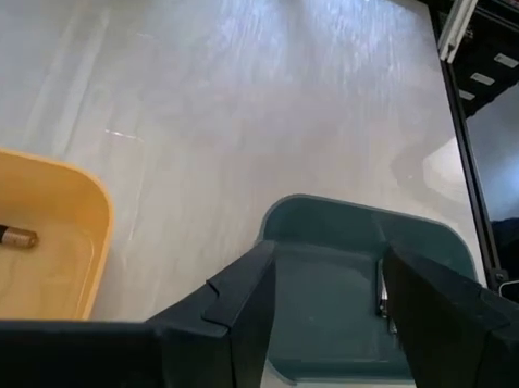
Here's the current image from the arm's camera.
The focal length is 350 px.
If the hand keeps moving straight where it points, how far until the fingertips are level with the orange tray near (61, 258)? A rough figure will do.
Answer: 3 in.
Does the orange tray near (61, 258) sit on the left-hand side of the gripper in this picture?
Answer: Yes.
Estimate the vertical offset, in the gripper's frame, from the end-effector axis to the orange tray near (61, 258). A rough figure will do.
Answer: Down: 2 in.
